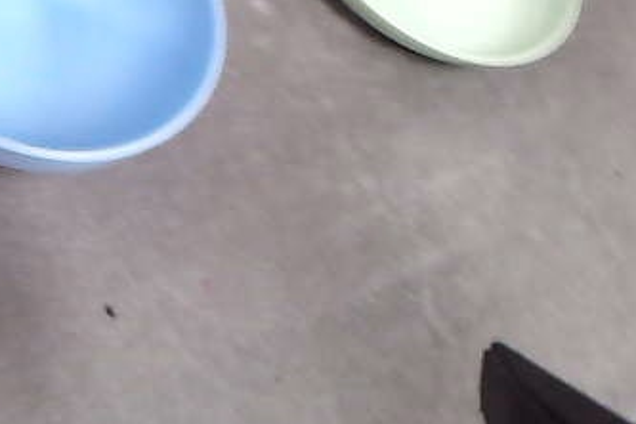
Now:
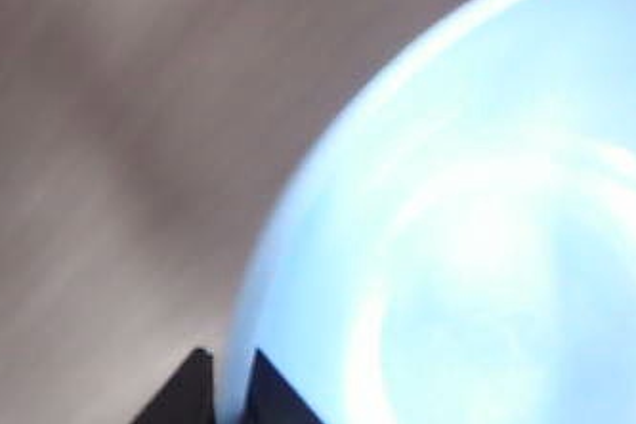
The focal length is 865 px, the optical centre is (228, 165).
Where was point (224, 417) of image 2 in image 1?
on the gripper
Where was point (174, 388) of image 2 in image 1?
on the gripper
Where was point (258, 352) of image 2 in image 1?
on the gripper
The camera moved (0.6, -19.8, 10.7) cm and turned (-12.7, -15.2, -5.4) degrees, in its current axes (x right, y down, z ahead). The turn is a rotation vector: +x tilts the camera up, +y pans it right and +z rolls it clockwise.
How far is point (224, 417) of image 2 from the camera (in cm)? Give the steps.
Same point in image 1: it moves with the camera, so can't triangulate
Depth by eye ≈ 10.1 cm
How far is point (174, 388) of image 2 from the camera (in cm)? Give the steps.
Same point in image 1: it moves with the camera, so can't triangulate
Depth by eye ≈ 10.7 cm
